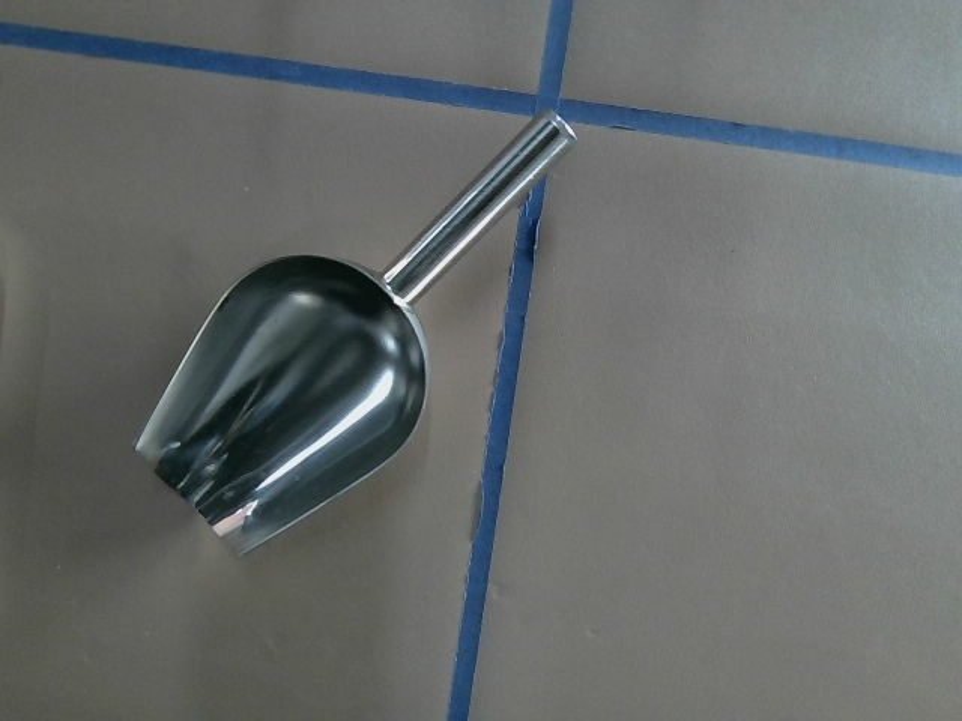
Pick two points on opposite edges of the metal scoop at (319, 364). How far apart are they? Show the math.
True span ≈ 23.5 cm
Opposite edges: (185, 499), (563, 121)
Span in the image = √((563 − 185)² + (499 − 121)²) = 535 px
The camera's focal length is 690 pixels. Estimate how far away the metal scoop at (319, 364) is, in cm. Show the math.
Distance from the camera = focal length × true span ÷ span in the image = 690 × 23.5 ÷ 535 = 30.3 cm
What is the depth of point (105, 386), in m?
0.33
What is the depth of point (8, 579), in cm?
33.7
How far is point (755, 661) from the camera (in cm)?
33.5
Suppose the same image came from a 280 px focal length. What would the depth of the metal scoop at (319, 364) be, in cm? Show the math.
Distance from the camera = focal length × true span ÷ span in the image = 280 × 23.5 ÷ 535 = 12.3 cm
